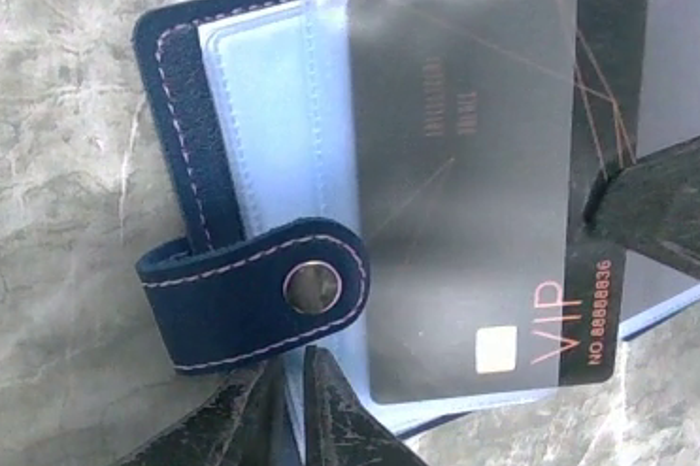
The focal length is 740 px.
Relative to my fingertips, how far to the side is the black credit card located at 597,272? Answer in centimetres. Round it. Answer in JSON. Use signs: + is right.
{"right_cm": 6}
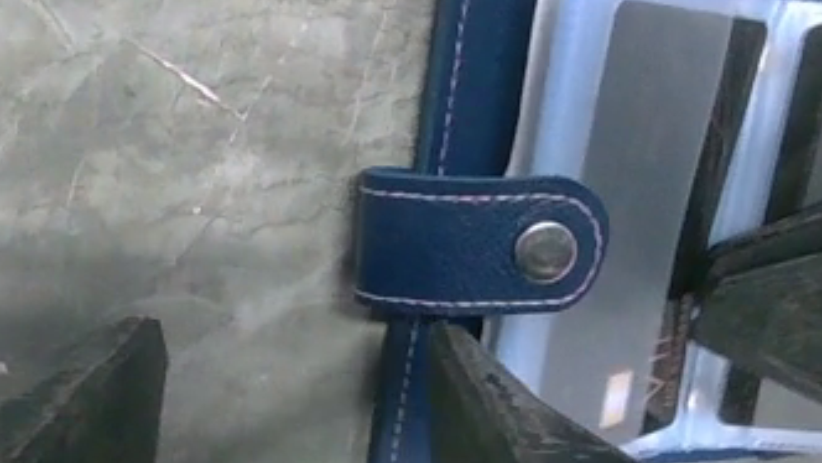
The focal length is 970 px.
Relative to my fingertips, how far to the side is the card holder located at 481,77? Answer in centimetres. Round it. Answer in JSON. Count right as positive.
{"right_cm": 2}
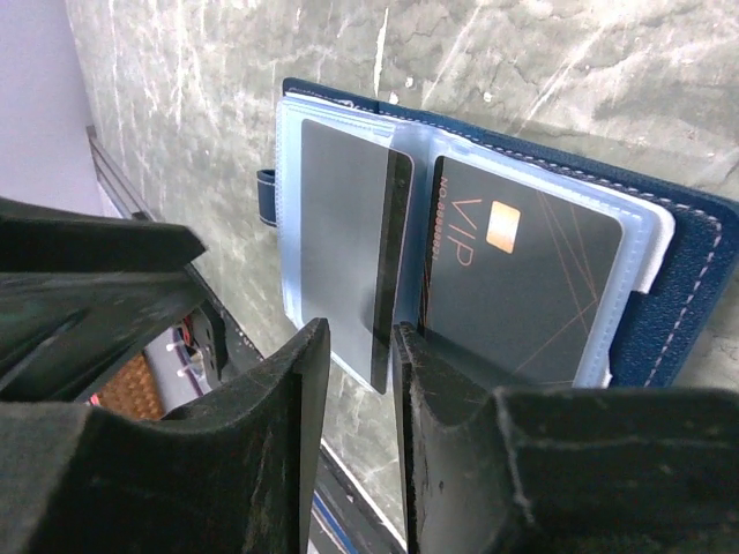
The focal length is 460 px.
Relative to my fingertips, how far to the side is the holder located at 693,289? Answer in centimetres. Round it. Answer in JSON. Positive means right.
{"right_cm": 6}
